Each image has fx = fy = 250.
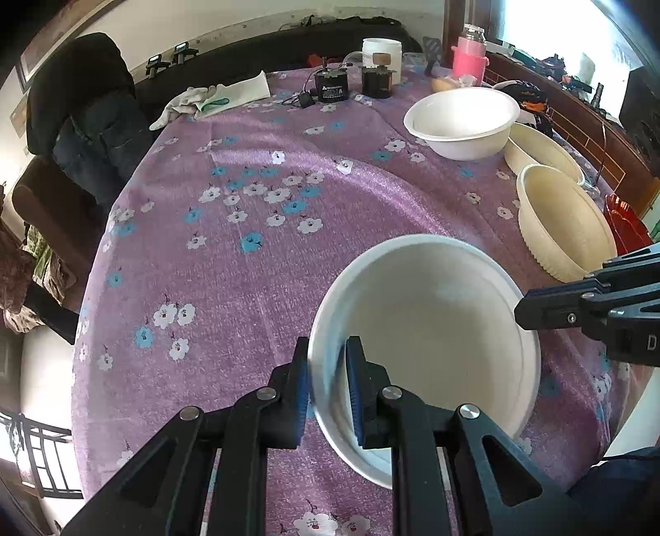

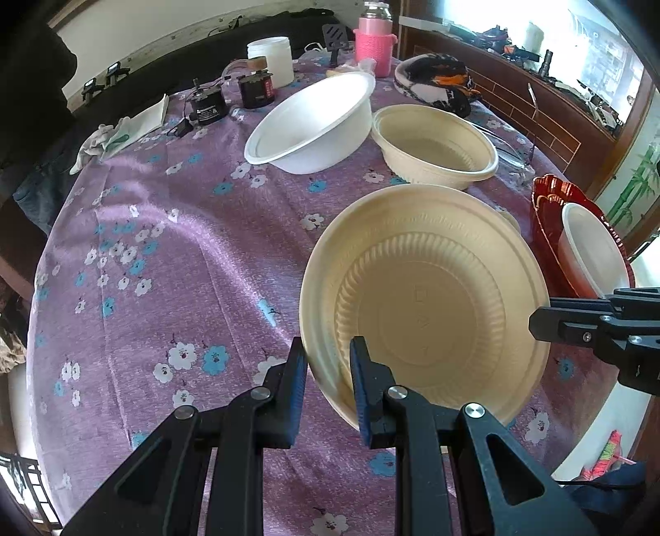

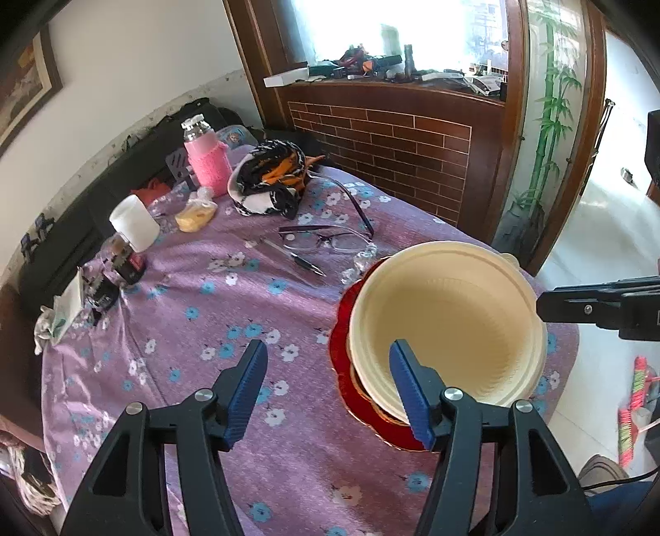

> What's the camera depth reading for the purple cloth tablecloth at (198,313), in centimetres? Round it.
Around 32 cm
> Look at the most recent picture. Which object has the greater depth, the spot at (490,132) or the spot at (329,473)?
The spot at (490,132)
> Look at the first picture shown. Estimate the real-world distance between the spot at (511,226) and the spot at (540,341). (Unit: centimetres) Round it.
Around 12 cm
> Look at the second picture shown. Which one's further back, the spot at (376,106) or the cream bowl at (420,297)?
The spot at (376,106)
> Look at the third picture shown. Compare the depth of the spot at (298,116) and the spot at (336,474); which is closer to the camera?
The spot at (336,474)
